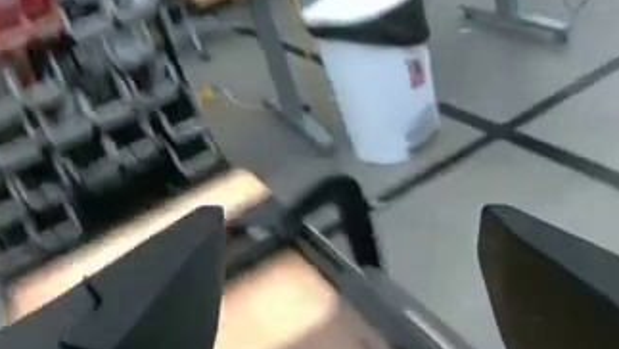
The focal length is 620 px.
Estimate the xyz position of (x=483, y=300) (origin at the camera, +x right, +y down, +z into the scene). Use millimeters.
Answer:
(450, 321, 1651)

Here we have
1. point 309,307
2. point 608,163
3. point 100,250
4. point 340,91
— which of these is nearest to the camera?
point 309,307

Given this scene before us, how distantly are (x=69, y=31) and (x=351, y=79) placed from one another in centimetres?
95.6

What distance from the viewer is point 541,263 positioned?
8.7 centimetres

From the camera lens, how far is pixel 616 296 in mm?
73

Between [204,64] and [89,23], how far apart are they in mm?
1811

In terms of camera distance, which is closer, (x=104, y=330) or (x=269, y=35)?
(x=104, y=330)

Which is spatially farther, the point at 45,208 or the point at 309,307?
the point at 45,208

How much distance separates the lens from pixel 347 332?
48.7 centimetres

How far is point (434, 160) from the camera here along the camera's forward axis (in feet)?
7.34

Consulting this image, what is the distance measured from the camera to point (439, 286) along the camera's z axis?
1.73m

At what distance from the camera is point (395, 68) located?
6.915ft

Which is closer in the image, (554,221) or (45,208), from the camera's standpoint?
(554,221)

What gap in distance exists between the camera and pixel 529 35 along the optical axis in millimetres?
2849

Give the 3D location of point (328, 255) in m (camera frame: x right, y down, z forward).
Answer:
(0.017, 0.073, 0.575)

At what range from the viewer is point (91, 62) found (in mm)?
2106

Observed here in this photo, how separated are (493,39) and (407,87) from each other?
0.98 m

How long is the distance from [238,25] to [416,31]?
2.22 meters

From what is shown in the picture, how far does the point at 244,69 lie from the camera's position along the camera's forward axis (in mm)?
3493

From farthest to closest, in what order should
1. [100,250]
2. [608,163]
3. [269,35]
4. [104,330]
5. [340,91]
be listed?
[269,35] > [340,91] > [608,163] > [100,250] > [104,330]

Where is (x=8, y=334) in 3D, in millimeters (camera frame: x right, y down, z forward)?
(-31, 16, 63)

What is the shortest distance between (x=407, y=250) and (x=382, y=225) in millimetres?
157

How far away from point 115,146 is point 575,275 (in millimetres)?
2209
